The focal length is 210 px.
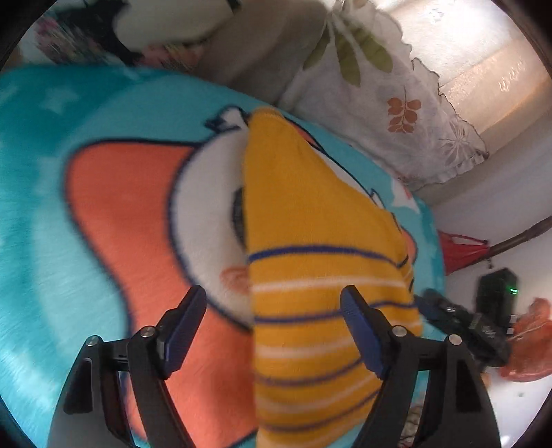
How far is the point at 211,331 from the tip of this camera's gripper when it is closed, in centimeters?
6.0

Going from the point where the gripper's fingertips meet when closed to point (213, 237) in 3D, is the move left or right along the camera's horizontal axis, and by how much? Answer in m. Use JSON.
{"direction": "left", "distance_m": 0.048}

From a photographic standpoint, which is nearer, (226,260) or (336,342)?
(336,342)

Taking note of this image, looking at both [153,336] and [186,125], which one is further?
[186,125]

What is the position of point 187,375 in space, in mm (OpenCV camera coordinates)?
(-61, 102, 115)

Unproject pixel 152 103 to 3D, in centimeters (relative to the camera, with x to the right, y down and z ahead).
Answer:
(-13.0, -13.7, 17.0)

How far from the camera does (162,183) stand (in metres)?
0.155

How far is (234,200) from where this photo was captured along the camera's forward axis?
18.6 centimetres

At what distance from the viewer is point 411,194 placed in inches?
18.77

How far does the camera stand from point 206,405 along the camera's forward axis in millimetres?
111

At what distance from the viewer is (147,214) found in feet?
0.462

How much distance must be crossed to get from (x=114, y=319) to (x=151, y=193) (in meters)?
0.100

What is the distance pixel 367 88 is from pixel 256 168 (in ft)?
0.694

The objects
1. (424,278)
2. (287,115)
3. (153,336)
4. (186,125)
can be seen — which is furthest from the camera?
(424,278)

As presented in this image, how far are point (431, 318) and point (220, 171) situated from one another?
1.070ft

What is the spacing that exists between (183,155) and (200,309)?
0.458 ft

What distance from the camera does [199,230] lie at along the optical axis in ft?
0.525

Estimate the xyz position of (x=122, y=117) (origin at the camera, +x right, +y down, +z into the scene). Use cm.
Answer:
(-14.9, -11.1, 14.7)

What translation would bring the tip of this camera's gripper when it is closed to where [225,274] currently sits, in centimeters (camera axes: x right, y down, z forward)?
(-3.7, -0.1, 2.8)

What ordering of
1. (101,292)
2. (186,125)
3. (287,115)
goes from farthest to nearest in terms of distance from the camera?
1. (287,115)
2. (186,125)
3. (101,292)

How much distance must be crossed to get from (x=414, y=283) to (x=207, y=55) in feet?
1.718

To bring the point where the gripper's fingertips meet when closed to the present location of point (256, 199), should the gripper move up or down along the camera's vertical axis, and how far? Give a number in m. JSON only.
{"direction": "up", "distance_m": 0.058}

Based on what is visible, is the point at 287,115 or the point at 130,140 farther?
the point at 287,115

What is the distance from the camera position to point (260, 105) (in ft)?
0.857

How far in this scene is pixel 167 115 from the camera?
0.578ft

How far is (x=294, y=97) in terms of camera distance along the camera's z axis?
0.279 metres

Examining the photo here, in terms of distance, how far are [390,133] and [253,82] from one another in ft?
0.788
